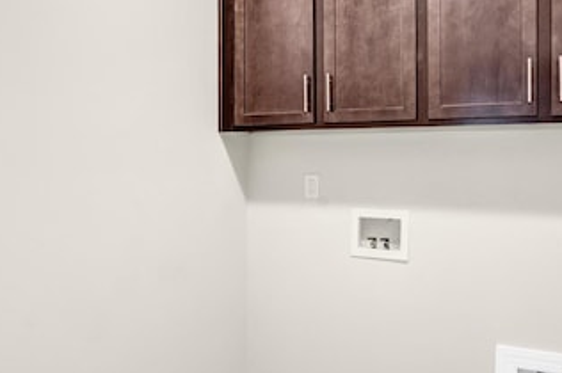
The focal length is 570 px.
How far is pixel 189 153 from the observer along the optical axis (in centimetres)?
238

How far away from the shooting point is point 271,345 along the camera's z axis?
2.88 metres

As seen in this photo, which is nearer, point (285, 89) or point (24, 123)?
point (24, 123)

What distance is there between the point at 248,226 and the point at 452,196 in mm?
985

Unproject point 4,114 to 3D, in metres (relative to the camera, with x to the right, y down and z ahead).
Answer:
(-0.76, -0.20, 1.47)

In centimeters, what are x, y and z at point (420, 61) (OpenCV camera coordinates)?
(53, -49, 228)

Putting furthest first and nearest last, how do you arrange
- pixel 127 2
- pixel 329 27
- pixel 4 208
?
pixel 329 27, pixel 127 2, pixel 4 208

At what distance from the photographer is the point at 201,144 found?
97.3 inches

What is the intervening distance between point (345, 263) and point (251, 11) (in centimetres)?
124

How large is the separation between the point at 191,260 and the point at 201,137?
1.76ft

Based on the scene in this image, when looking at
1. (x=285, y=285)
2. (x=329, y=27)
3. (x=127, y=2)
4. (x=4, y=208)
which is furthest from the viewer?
(x=285, y=285)

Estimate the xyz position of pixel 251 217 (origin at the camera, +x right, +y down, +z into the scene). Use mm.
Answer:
(-160, 159, 2895)

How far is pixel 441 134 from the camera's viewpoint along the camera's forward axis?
100.0 inches

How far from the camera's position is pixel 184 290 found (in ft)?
7.73

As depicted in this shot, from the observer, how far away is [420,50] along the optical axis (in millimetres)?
2278

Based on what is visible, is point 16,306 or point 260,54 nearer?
point 16,306

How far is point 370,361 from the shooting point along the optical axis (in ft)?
8.82

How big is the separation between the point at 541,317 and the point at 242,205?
54.5 inches

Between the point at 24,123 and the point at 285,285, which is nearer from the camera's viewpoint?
the point at 24,123

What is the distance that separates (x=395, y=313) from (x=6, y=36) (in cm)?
198

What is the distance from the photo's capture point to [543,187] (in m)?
2.41

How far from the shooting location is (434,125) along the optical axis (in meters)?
2.30

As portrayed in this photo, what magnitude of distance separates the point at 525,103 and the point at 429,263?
802mm
